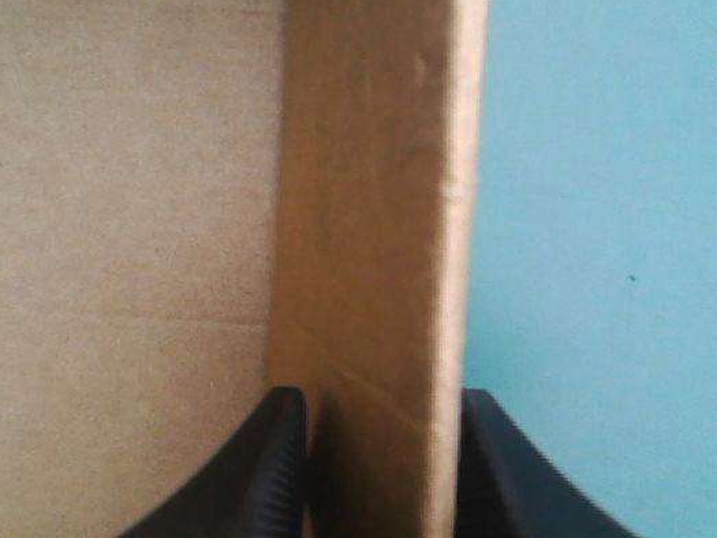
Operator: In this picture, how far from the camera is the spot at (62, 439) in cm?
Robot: About 17.2 centimeters.
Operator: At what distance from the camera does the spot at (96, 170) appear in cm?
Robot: About 16.9 centimeters.
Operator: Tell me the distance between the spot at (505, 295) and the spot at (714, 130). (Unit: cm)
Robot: About 7.1 centimeters.
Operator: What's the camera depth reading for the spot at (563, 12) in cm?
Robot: About 17.7 centimeters.
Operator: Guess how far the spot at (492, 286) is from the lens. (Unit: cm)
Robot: About 18.1 centimeters.
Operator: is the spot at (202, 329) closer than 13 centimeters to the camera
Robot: No.
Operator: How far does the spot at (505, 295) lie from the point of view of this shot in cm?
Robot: About 18.2 centimeters.
